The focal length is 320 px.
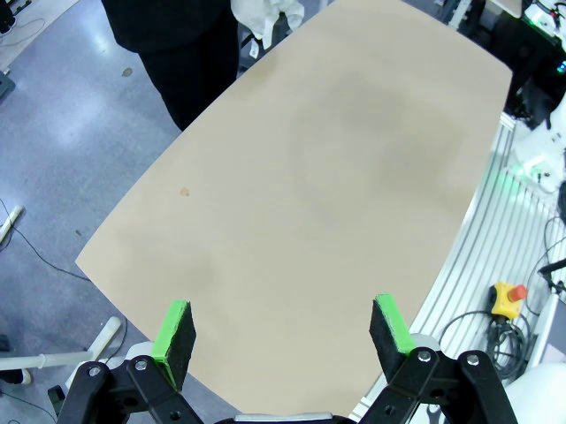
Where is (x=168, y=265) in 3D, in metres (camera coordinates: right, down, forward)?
(-0.210, 0.088, 0.566)

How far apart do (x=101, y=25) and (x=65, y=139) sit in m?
1.20

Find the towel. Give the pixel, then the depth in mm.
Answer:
(266, 13), 1397 mm

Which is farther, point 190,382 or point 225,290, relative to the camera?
point 190,382

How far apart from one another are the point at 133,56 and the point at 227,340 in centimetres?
214.6

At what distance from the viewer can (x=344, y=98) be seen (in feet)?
2.28

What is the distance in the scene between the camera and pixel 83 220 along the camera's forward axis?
151.4 centimetres

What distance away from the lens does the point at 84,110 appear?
1.75 meters

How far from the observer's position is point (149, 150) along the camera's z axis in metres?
1.65

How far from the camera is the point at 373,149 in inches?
25.74

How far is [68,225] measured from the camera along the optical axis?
1.50m

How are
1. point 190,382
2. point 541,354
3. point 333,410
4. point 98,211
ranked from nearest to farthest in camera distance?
point 333,410, point 541,354, point 190,382, point 98,211

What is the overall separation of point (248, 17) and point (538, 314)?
1.75 m

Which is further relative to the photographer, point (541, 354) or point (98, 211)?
point (98, 211)

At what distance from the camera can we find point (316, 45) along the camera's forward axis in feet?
2.48

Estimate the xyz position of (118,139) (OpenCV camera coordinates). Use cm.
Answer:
(-95.8, -46.4, 167.3)

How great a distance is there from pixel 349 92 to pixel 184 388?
1.37 metres

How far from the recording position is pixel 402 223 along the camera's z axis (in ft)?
1.98
